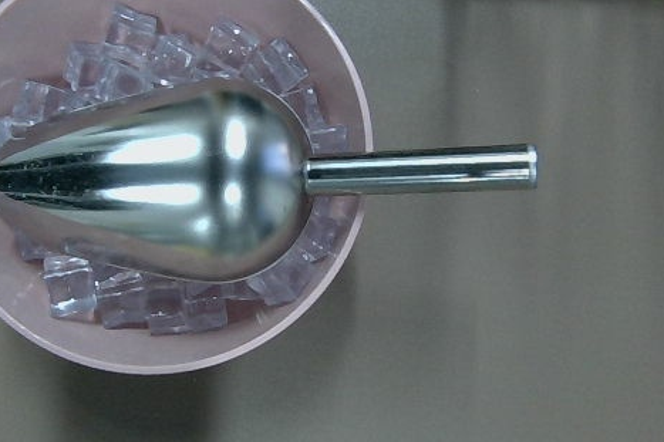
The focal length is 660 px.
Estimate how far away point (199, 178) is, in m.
0.280
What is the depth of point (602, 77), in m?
0.391
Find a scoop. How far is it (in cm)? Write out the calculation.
Pixel: (191, 181)
Opposite edges: (242, 81), (282, 254)
Apparent size = √((282 − 242)² + (254 − 81)²) = 178 px
Actual size ≈ 7.9 cm
Distance from the camera = focal length × actual size / apparent size = 660 × 7.9 / 178 = 29.3 cm
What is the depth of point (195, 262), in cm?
29.7
